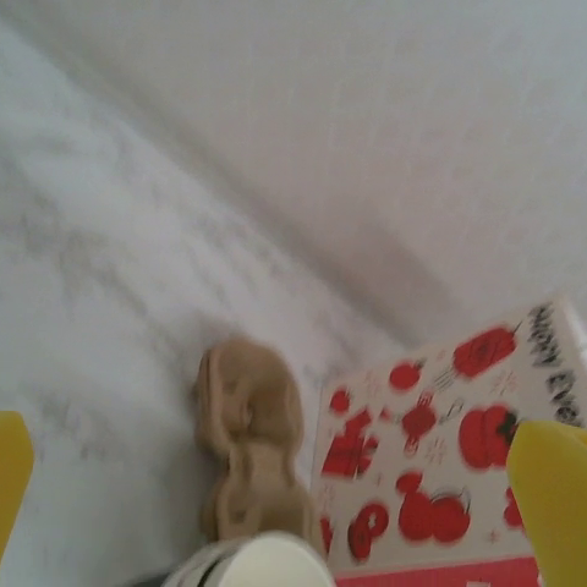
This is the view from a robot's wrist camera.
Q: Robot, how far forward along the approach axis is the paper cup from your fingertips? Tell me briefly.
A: About 7.7 centimetres along the axis.
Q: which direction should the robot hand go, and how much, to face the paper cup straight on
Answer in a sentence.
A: Shift 0.2 centimetres to the right and 16.7 centimetres down.
